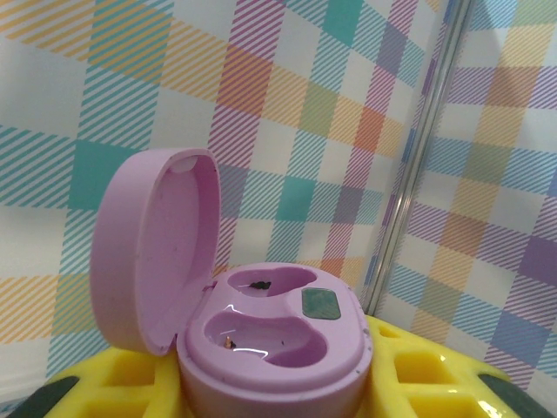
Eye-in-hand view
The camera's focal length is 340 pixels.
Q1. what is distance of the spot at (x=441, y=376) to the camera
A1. Estimated at 66 mm.

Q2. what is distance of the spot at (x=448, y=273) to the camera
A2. Estimated at 844 mm.

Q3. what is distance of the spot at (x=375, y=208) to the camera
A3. Estimated at 880 mm.

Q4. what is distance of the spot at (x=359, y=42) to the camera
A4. Estimated at 667 mm.

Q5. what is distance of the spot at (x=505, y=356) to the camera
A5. Estimated at 745 mm.

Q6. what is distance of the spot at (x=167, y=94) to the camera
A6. Estimated at 461 mm.

